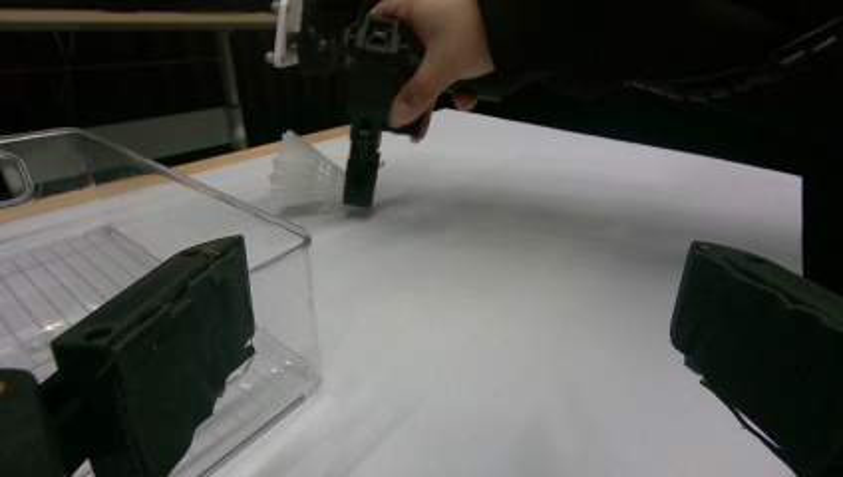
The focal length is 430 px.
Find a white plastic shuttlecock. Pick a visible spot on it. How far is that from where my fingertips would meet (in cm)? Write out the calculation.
Where the fingertips would meet: at (460, 263), depth ≈ 11.2 cm
White plastic shuttlecock: at (305, 175), depth ≈ 34.1 cm
Forward = object depth - fingertip depth = 34.1 - 11.2 = 22.9 cm
Right of the fingertips ≈ -10.1 cm
Down from the fingertips ≈ -5.6 cm
Straight-line distance = √(forward² + right² + down²) = √(22.9² + (-10.1)² + (-5.6)²) = 25.6 cm
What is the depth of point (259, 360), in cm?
16.2
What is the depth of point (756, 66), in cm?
26.9
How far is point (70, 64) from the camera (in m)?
1.63
